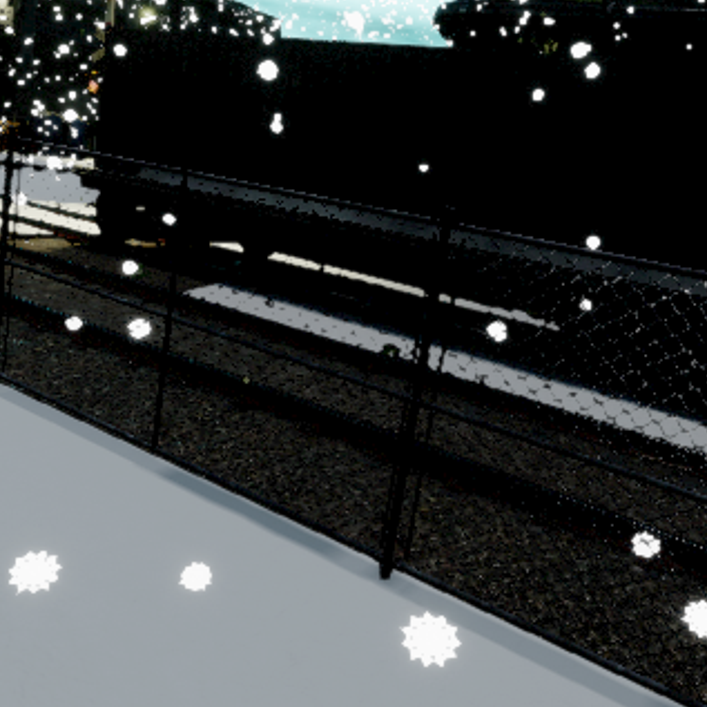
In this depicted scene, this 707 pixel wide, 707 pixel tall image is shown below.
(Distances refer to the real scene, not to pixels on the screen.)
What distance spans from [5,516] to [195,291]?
7443 millimetres

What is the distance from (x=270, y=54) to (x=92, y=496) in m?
8.54

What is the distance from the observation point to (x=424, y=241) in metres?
9.79

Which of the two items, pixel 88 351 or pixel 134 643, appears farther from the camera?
pixel 88 351

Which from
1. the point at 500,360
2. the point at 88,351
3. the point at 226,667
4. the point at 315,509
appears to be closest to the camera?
the point at 226,667

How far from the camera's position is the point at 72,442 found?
569 cm

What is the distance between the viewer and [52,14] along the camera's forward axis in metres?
48.4

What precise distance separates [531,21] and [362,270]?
61.6 feet

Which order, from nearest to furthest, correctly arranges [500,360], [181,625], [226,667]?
[226,667] → [181,625] → [500,360]

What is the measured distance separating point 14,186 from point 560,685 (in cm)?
2733

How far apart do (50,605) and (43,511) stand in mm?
1014

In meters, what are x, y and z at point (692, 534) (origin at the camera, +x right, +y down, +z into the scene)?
(2.55, 1.33, 5.27)

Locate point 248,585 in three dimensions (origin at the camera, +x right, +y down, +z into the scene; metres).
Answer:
(-0.56, 1.28, 4.16)

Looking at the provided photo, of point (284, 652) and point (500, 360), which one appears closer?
point (284, 652)

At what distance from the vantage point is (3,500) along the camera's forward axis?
4714 millimetres

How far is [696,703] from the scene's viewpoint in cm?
347

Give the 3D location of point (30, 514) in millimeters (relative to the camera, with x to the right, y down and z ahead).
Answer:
(-1944, 953, 4605)

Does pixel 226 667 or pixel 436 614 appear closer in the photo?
pixel 226 667

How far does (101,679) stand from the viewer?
3322 mm

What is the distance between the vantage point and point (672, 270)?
128 inches

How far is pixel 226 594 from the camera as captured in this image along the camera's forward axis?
4.07m

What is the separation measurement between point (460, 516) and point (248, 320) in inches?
194

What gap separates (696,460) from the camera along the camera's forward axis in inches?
254
